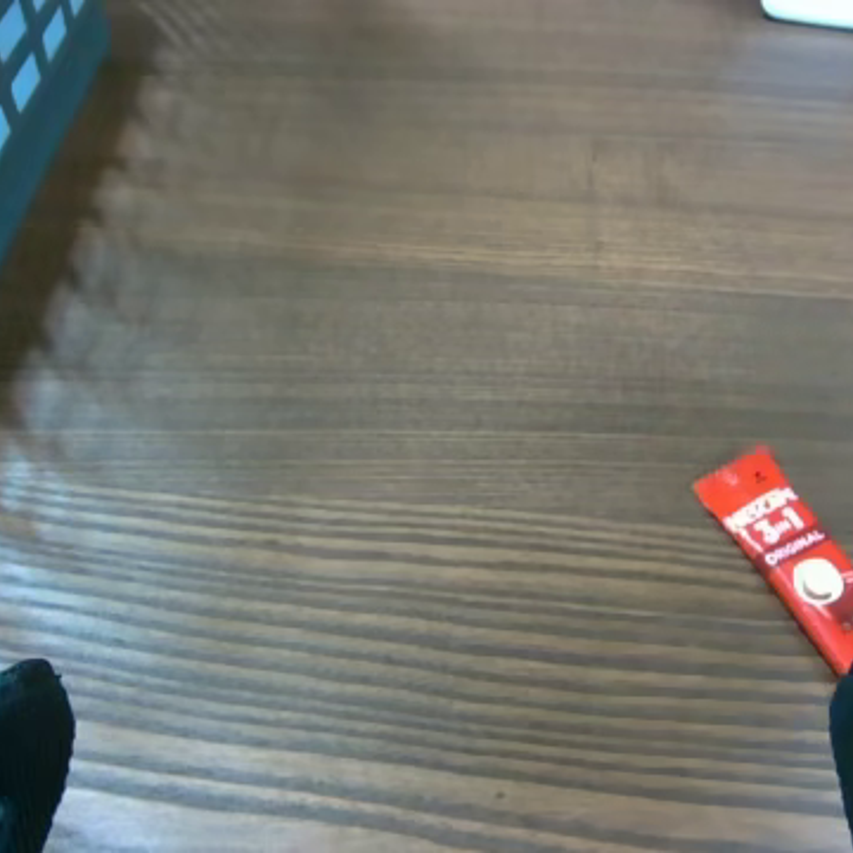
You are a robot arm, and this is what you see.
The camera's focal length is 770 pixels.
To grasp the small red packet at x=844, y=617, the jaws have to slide right.
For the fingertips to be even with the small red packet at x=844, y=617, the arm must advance 0.136 m.
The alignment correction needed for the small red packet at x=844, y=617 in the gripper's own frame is 0.134 m to the right and 0.101 m down.
